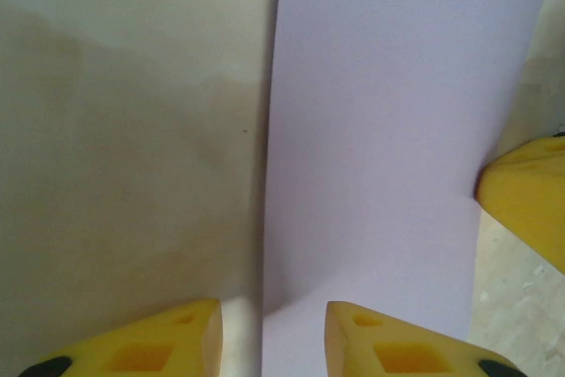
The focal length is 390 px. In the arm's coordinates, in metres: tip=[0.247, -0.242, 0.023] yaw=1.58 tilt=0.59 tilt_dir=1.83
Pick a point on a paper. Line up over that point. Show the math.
Paper: pixel (402, 38)
Going straight down, the gripper lands at: (253, 298)
Error right in the image ≈ 0.045 m
Error up in the image ≈ 0.065 m
Image right, in the arm's axes = (cos(yaw), sin(yaw)) = (cos(1.58), sin(1.58)) = (-0.009, 1.000)
Image up, in the arm's axes = (-sin(yaw), cos(yaw)) = (-1.000, -0.009)
Move = error right × image right + error up × image up = 0.045 × (-0.009, 1.000) + 0.065 × (-1.000, -0.009) = (-0.065, 0.044) m
Target = tip + move = (0.247, -0.242) + (-0.065, 0.044) = (0.182, -0.198) m
Length of the move = √((-0.065)² + 0.044²) = 0.078 m
Lined up before the move (within 0.02 m)? 0.078 ≥ 0.02, so no
